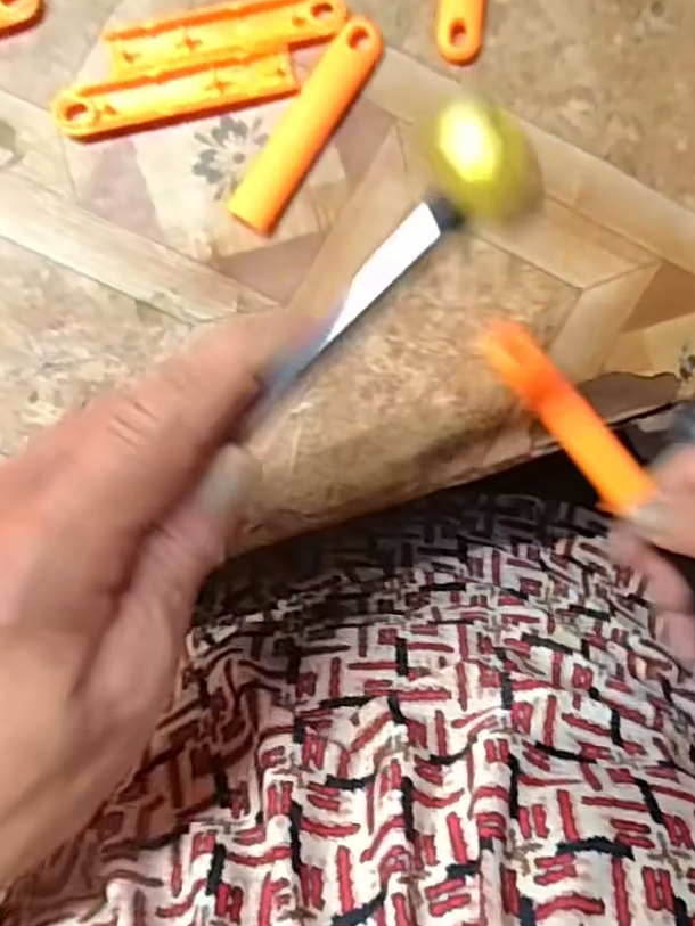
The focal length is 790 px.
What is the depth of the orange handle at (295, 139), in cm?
25.9
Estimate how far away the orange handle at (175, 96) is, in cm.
25.5
